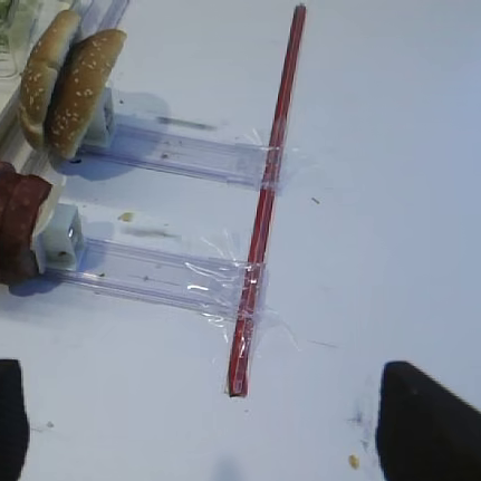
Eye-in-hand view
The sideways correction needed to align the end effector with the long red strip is 2.1 centimetres right.
